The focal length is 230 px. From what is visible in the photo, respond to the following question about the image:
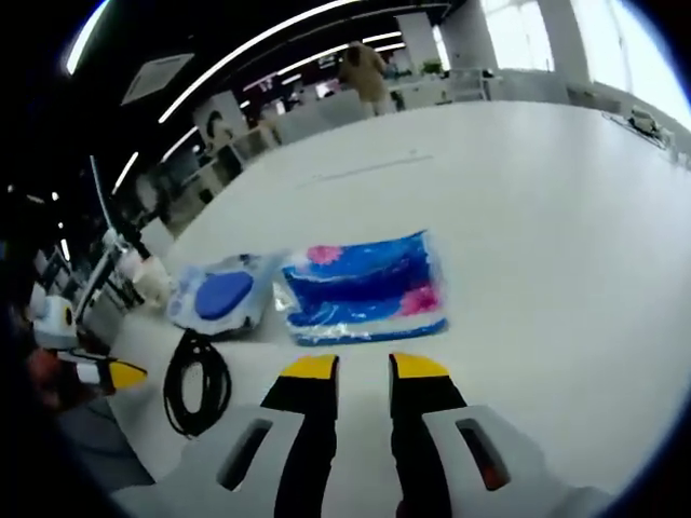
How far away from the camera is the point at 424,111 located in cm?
69.4

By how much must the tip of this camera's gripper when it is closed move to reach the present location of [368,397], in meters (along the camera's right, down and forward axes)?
(-0.002, 0.039, 0.001)

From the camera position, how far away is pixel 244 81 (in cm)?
280.1

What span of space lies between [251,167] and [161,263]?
0.768 meters

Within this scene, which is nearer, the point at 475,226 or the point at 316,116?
the point at 475,226

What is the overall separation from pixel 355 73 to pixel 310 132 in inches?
63.22

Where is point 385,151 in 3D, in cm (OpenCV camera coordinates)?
(6.6, -21.7, 45.2)

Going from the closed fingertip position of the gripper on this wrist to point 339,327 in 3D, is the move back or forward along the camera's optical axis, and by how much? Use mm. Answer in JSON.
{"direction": "forward", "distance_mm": 47}

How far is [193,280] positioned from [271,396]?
324 mm

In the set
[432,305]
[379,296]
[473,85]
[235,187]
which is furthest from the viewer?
[473,85]

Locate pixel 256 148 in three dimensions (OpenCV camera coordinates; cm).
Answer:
(-109.3, -117.0, 218.6)

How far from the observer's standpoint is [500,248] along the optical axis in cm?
17.9

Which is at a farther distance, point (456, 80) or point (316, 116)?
point (456, 80)

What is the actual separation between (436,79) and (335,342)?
11.787 ft

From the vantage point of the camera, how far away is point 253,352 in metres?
0.184

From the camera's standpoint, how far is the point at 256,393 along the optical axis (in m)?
0.151

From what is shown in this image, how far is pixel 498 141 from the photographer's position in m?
0.349

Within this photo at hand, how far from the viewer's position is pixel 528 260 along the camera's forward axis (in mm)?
158

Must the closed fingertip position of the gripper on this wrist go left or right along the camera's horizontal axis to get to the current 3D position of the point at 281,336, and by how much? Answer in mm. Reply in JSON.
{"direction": "left", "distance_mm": 78}

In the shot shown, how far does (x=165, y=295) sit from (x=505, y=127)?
2.529ft

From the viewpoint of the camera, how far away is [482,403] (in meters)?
0.100

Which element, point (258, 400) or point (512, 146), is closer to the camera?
point (258, 400)

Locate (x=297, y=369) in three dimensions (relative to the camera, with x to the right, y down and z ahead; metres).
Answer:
(-0.022, 0.045, 0.078)

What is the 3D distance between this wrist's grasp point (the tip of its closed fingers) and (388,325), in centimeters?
3.9

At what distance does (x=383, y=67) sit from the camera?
75.22 inches

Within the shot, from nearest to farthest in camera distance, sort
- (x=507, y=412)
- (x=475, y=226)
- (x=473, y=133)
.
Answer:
(x=507, y=412) < (x=475, y=226) < (x=473, y=133)

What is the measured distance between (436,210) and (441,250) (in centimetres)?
6.7
